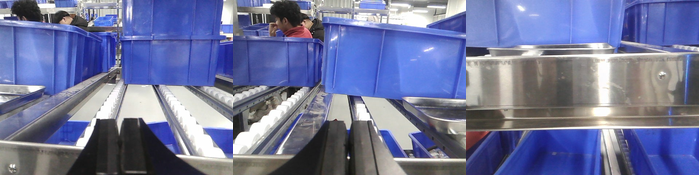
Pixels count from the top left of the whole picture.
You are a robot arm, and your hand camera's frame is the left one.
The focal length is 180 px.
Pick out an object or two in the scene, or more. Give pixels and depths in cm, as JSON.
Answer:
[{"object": "stacked bins", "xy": [170, 44], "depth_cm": 60.5}]

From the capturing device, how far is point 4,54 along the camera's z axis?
0.443 m

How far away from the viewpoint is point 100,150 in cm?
8.4

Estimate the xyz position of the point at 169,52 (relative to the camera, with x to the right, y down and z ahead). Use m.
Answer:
(0.179, -0.098, 0.613)

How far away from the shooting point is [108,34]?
93.0cm

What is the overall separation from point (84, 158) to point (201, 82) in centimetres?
62.9

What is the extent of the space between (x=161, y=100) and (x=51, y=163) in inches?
15.64

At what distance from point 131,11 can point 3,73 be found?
43.0 cm

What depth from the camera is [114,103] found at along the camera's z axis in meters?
0.417

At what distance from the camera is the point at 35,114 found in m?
0.272

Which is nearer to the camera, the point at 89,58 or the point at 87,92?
the point at 87,92

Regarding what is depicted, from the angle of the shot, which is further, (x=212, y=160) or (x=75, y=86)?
(x=75, y=86)

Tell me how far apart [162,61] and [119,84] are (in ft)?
0.567

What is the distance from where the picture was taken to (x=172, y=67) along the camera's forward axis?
0.625 meters

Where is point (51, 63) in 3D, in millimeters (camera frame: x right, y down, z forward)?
(-159, -46, 444)

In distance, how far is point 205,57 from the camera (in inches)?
23.63

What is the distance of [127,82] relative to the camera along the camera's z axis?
0.668 metres
